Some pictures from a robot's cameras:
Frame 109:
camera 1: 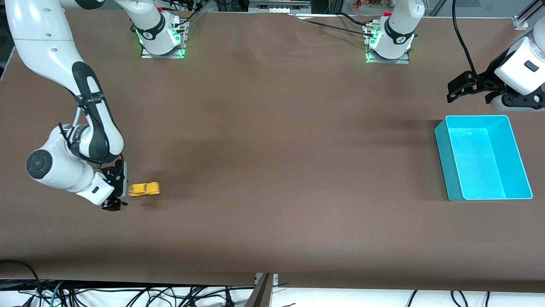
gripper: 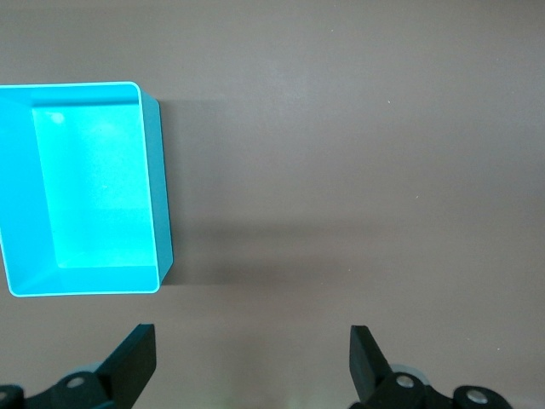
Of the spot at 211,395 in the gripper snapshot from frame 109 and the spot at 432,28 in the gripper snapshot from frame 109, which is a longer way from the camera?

the spot at 211,395 in the gripper snapshot from frame 109

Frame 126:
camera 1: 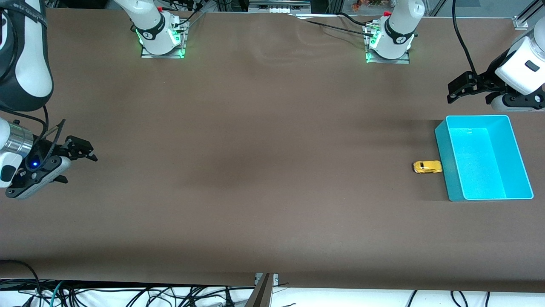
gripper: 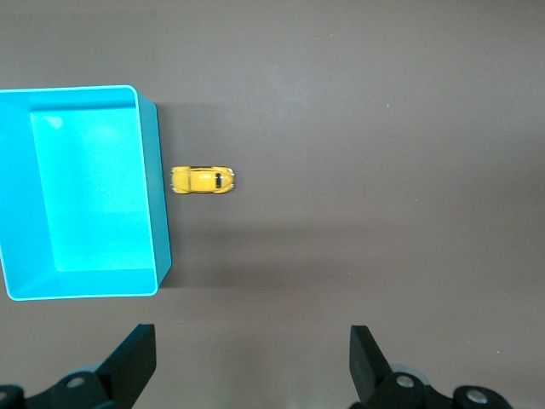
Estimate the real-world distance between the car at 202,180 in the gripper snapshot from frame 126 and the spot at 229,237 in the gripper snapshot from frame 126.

12.0 centimeters

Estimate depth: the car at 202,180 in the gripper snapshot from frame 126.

55.8 centimeters

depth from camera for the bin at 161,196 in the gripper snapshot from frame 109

56.7 centimeters

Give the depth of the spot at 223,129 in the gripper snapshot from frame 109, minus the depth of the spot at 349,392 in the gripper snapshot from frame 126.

-9.6 centimeters

